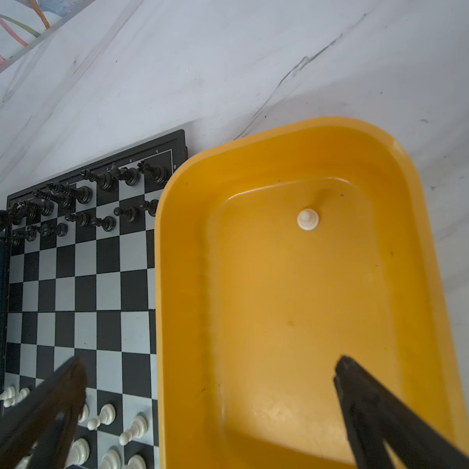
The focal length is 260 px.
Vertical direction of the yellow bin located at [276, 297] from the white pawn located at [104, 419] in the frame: up
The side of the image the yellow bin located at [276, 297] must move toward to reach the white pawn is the left.
